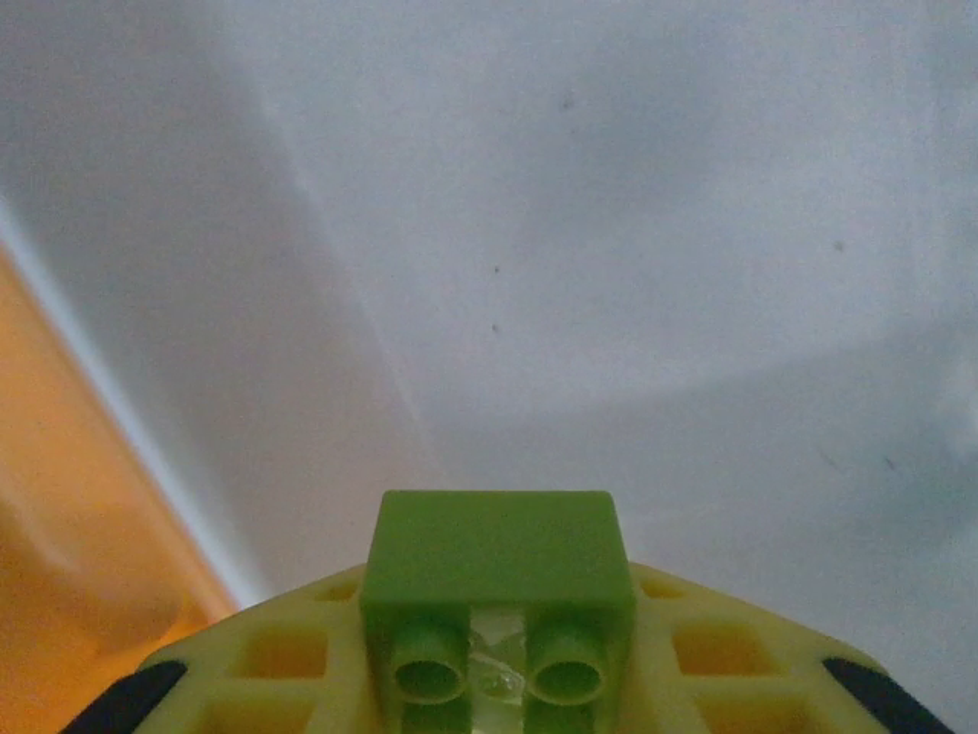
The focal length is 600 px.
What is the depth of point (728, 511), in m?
0.159
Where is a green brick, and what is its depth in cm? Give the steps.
Position in the image: (497, 600)
Edge pixels: (362, 612), (633, 612)
Span in the image = 633 - 362 = 271 px
Real span: about 3.0 cm
Distance from the camera = focal length * real span / span in the image = 600 * 3.0 / 271 = 6.6 cm
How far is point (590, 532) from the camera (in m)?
0.073
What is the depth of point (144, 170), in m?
0.150
